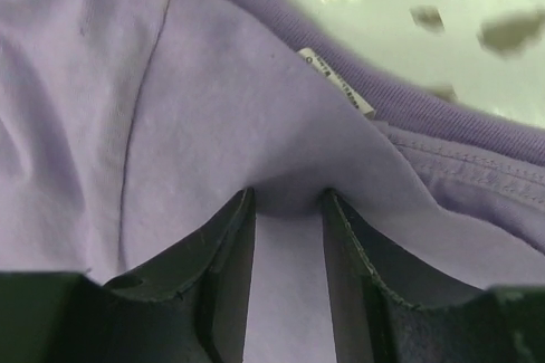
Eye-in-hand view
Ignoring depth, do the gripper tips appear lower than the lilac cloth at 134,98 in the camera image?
yes
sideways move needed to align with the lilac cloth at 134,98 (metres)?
left: 0.051 m
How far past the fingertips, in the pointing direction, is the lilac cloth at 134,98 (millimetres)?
23 mm
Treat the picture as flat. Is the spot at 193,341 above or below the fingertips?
below
